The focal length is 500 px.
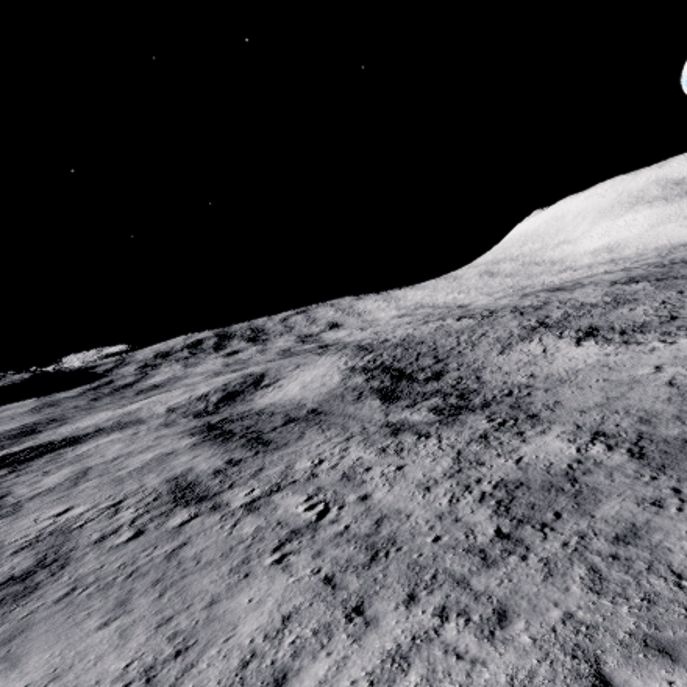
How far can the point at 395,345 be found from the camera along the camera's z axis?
64237mm

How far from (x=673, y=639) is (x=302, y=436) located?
2485 cm

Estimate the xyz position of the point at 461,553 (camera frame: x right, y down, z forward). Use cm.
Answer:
(272, 491, 1152)

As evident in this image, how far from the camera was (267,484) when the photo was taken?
2177cm

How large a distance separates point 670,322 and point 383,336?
42428 millimetres

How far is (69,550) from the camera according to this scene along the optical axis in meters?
18.7

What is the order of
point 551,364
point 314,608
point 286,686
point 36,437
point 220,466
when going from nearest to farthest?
point 286,686 < point 314,608 < point 220,466 < point 551,364 < point 36,437

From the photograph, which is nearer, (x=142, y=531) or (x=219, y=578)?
(x=219, y=578)

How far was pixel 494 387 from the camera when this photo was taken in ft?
115

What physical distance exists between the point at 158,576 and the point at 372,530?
254 inches

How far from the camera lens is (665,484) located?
1316 centimetres

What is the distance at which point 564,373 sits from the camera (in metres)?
34.4

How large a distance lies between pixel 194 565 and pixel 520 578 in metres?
9.50

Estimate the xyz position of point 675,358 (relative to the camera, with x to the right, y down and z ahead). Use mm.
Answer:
(20560, 1043, 31696)

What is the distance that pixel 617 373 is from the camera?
30.9m

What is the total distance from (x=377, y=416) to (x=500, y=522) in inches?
809

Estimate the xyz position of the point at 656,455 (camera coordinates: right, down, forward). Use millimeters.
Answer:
(9691, 3522, 15709)

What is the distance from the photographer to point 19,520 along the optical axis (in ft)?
80.7

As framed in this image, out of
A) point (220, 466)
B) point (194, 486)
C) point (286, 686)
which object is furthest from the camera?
point (220, 466)

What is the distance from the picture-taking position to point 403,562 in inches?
459

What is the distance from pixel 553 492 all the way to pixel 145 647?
11.1 metres

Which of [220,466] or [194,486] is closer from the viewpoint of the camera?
[194,486]
